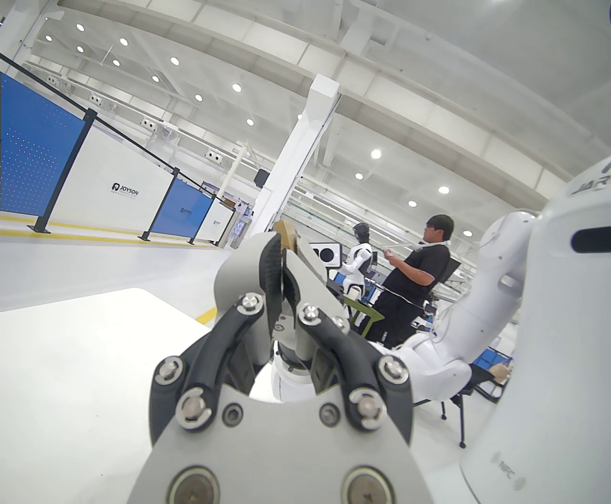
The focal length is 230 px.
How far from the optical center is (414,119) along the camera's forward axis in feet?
16.21

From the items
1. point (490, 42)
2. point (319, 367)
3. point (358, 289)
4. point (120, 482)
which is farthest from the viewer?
point (490, 42)

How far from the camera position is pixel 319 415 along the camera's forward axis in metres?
0.07

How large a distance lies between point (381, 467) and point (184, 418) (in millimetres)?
58

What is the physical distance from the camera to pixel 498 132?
482.3 cm

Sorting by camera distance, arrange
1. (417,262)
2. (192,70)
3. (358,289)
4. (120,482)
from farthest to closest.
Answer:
(192,70)
(358,289)
(417,262)
(120,482)

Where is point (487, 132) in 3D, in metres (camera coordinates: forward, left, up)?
(4.858, -4.494, 2.766)

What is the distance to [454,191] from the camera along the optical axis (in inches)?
232.92

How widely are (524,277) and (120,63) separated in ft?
32.83

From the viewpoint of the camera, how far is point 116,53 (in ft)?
20.11

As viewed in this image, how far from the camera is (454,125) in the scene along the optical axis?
4.91 m

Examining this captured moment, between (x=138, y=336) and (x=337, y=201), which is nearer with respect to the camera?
(x=138, y=336)

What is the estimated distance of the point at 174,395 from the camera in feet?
0.25

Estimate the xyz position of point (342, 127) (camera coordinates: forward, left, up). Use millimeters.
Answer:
(5988, -1439, 3393)

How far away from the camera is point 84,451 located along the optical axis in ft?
0.80

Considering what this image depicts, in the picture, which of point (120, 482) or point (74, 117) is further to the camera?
point (74, 117)

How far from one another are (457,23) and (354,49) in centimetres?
200.6

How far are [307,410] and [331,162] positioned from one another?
799.9 cm

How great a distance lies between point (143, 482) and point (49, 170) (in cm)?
298.0

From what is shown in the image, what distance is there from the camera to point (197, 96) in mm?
6937

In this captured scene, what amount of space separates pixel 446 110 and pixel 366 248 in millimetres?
4707

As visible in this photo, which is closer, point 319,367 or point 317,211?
point 319,367

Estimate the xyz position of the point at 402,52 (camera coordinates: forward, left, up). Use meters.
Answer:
(4.738, -2.514, 4.456)
